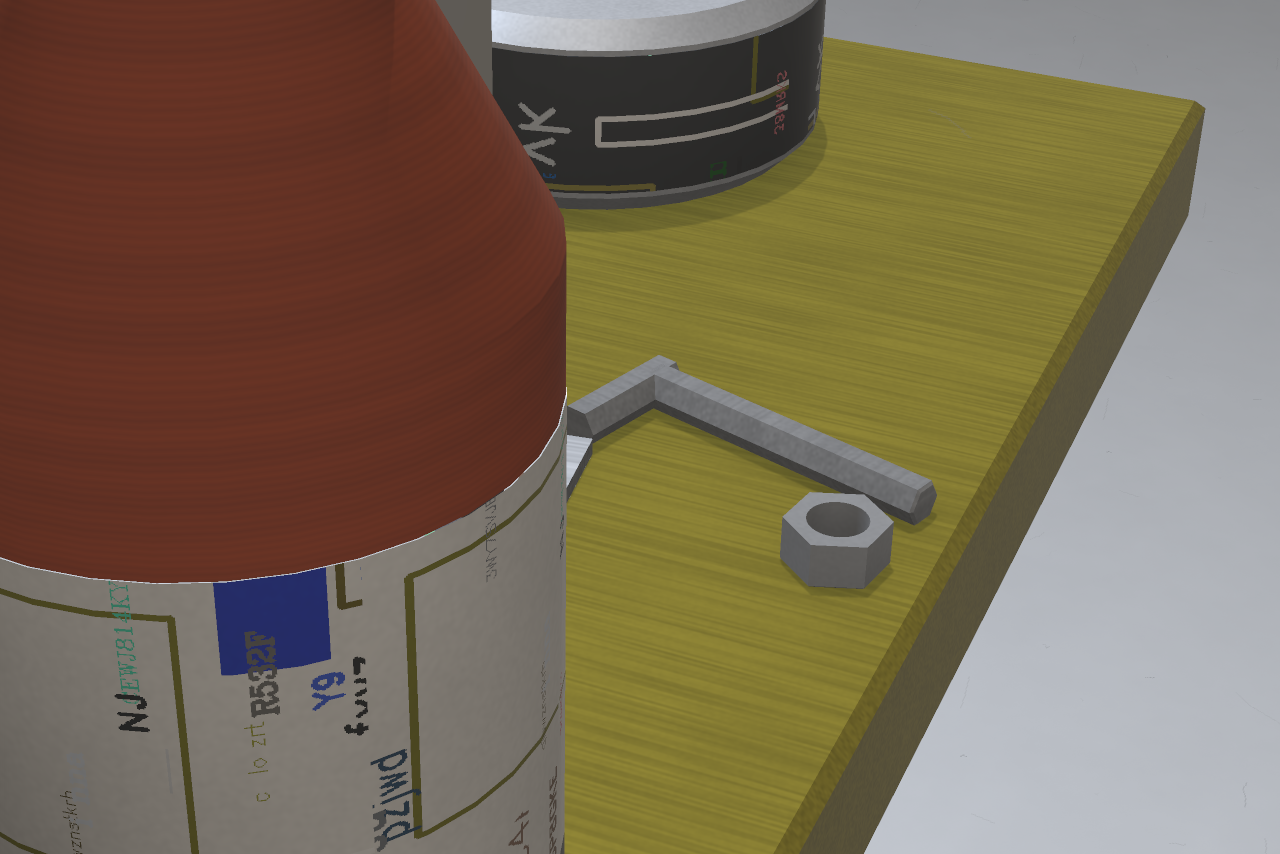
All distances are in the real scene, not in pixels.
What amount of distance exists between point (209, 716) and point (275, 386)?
0.03 m

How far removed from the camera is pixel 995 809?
1.19m

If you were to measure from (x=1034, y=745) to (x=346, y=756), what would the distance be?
1101mm

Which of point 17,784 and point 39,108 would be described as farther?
point 17,784

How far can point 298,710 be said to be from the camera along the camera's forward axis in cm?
16.4

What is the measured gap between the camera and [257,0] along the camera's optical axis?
0.15m

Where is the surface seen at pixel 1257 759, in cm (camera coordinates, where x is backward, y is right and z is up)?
(-122.7, 33.2, -17.9)

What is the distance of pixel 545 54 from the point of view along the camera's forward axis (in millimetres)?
380

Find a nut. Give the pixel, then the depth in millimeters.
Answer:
(836, 540), 298 millimeters

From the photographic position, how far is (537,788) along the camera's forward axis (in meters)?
0.19

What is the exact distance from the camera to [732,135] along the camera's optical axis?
1.296 feet

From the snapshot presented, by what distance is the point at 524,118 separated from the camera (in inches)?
15.20

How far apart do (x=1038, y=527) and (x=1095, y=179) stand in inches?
40.27

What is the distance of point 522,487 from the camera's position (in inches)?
6.72

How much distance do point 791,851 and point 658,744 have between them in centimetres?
2.3

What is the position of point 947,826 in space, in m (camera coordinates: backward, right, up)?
(-1.175, 0.158, -0.206)

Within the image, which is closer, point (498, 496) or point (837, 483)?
point (498, 496)

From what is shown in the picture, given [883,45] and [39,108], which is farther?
[883,45]
